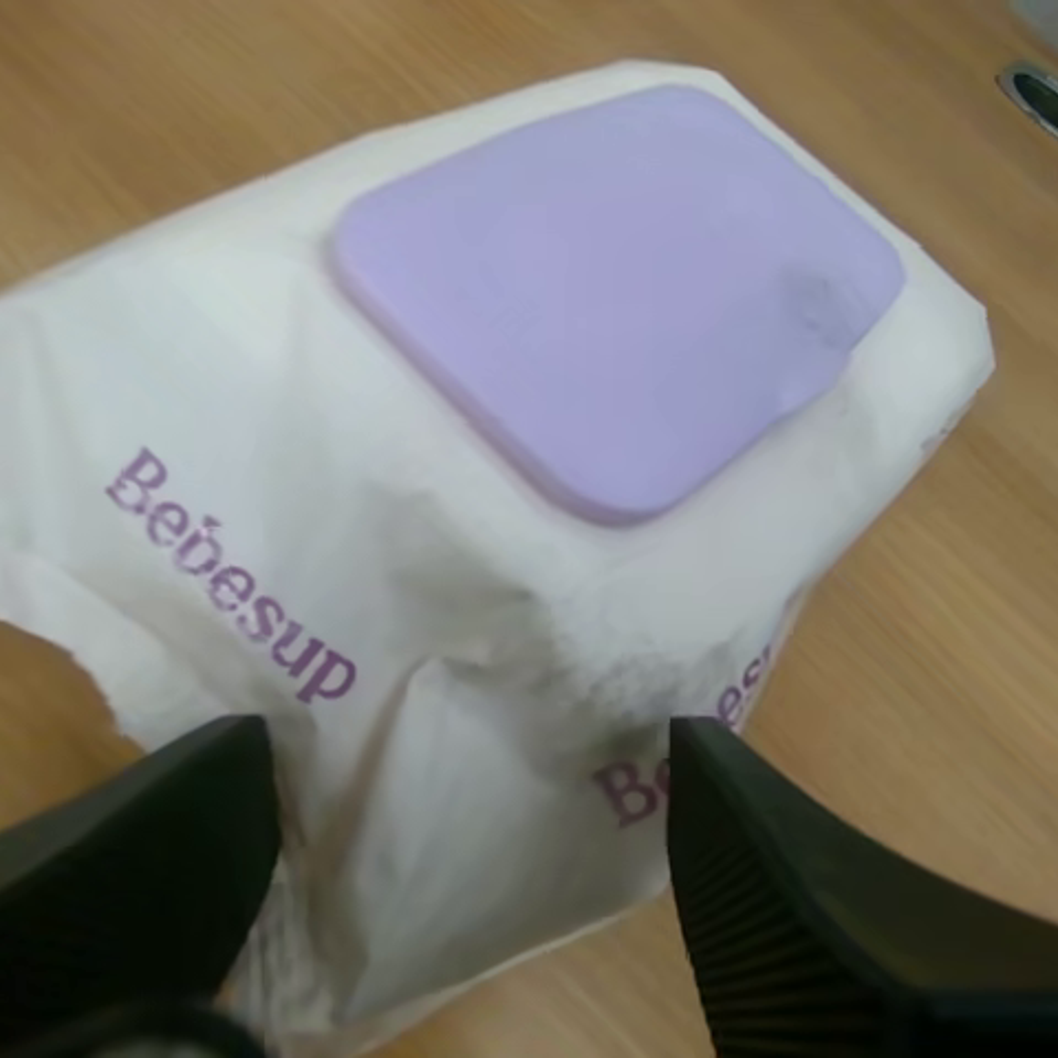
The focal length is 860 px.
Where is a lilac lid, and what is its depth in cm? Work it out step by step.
Location: (622, 276)
Endpoints: (492, 139), (770, 425)
Size in pixels = √((770 - 492)² + (425 - 139)²) = 399 px
True size ≈ 6.8 cm
Depth = focal length × true size / size in pixels = 860 × 6.8 / 399 = 14.7 cm
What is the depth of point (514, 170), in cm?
14.2
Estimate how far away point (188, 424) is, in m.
0.117
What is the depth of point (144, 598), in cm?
11.2
